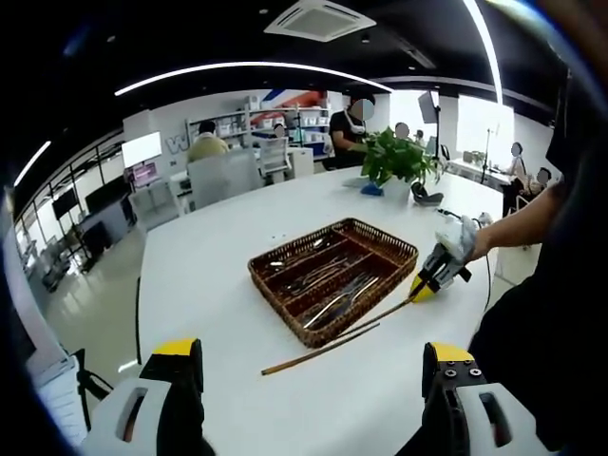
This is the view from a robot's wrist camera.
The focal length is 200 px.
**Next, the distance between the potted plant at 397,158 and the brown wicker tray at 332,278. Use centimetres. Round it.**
~61 centimetres

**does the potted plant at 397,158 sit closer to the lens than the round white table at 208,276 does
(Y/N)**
N

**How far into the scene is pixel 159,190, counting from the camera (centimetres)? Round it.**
~135 centimetres

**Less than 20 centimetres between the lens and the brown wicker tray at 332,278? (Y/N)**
N

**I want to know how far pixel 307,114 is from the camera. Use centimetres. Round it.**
~455 centimetres

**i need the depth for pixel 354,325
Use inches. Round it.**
~14 inches

